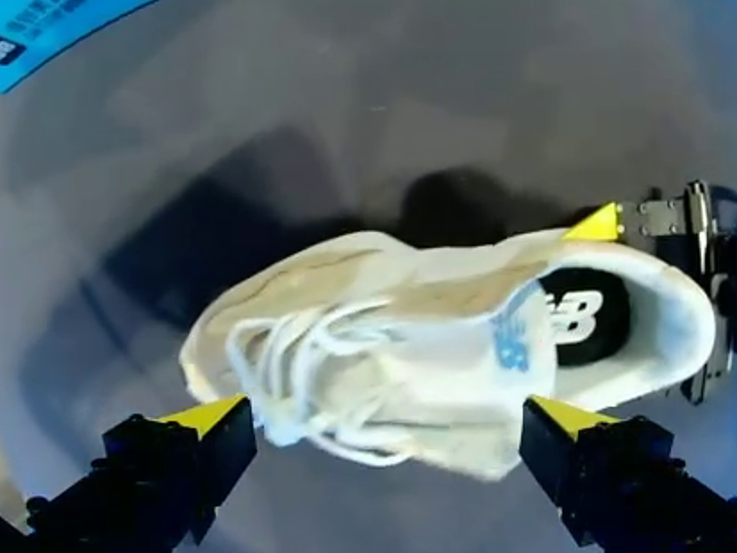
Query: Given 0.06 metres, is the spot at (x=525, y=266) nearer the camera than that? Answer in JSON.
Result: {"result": false}
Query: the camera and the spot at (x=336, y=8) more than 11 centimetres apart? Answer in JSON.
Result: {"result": true}
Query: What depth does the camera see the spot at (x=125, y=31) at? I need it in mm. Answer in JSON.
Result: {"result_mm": 238}
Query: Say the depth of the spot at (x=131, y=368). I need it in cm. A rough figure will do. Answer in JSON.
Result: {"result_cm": 28}
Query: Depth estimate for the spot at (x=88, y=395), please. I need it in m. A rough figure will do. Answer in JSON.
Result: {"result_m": 0.29}
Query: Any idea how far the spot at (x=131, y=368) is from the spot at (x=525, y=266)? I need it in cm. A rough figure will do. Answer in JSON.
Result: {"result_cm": 32}
